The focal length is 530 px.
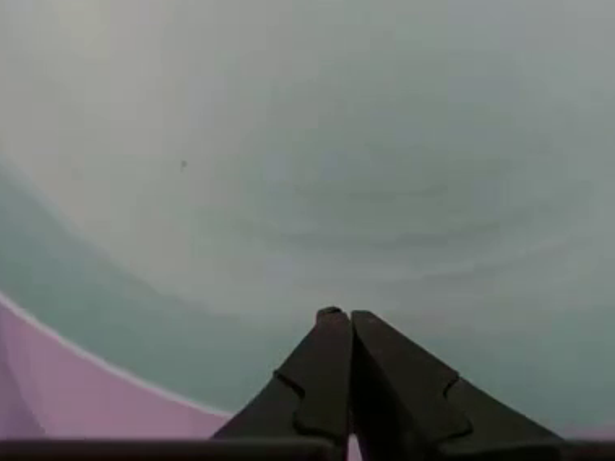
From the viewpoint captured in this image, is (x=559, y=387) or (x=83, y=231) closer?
(x=559, y=387)

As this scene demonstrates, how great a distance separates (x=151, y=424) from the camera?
16.8 centimetres

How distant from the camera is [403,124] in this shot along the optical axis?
121mm

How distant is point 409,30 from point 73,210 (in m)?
0.098

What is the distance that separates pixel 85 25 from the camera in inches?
5.18

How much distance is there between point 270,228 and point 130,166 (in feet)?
0.135

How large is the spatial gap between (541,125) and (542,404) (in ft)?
0.201

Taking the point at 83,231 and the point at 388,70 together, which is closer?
the point at 388,70

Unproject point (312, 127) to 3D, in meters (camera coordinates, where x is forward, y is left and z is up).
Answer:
(0.127, -0.001, 0.025)

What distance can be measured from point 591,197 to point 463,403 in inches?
2.77

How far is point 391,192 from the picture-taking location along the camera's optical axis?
0.125 metres

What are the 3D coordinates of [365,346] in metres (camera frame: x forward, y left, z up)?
(0.085, -0.009, -0.019)

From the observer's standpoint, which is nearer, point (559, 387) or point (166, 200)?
point (559, 387)

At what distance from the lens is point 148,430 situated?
0.169m

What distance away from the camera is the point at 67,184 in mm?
140

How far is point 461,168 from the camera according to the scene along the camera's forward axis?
12.0 cm

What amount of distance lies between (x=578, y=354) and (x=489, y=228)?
34 mm

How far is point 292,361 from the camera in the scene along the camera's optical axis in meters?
0.078

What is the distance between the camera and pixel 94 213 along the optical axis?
0.464 feet

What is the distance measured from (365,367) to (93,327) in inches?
3.26

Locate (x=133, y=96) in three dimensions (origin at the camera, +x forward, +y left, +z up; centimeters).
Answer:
(13.5, 4.5, 3.5)
